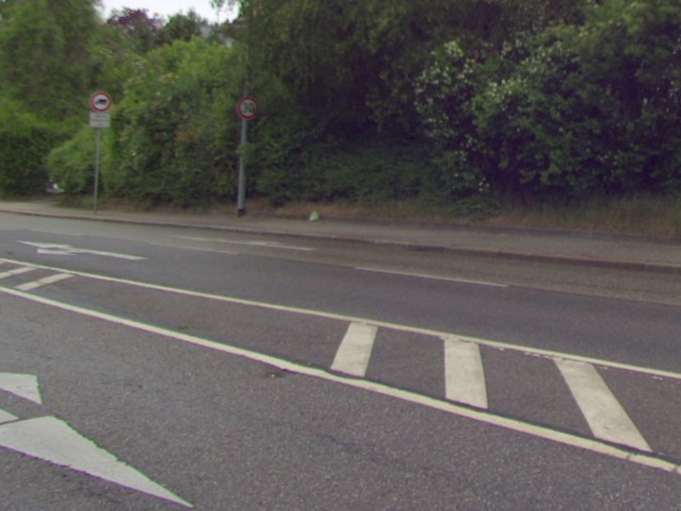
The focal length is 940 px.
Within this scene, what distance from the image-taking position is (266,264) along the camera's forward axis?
46.1ft

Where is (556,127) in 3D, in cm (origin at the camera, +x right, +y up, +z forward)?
(396, 226, 1693)

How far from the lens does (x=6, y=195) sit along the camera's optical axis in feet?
149

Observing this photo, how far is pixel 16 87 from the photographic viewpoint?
47920mm

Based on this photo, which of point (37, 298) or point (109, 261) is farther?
point (109, 261)

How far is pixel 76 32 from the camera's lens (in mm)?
47819

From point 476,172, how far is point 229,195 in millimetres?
9398

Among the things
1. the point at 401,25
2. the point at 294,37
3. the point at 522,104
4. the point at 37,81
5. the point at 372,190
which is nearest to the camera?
the point at 522,104

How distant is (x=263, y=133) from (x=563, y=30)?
1120 centimetres

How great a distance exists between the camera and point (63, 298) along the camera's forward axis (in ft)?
34.5

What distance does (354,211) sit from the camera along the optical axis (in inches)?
870

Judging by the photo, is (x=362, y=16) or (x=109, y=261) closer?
(x=109, y=261)

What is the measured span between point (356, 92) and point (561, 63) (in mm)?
7788

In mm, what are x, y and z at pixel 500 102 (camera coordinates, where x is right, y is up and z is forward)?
(2973, 2772, 17382)

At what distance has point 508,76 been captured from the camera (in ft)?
60.6

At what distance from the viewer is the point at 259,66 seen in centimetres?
2170

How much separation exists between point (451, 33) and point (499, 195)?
11.0 feet

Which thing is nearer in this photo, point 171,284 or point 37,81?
point 171,284

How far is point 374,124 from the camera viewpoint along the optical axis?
2420 centimetres

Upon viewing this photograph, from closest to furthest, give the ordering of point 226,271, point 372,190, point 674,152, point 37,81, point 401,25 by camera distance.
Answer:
point 226,271, point 674,152, point 401,25, point 372,190, point 37,81

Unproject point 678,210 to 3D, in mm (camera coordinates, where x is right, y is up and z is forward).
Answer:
(5650, 675, 15200)

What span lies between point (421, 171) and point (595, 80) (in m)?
5.51

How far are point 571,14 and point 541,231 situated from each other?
402 cm
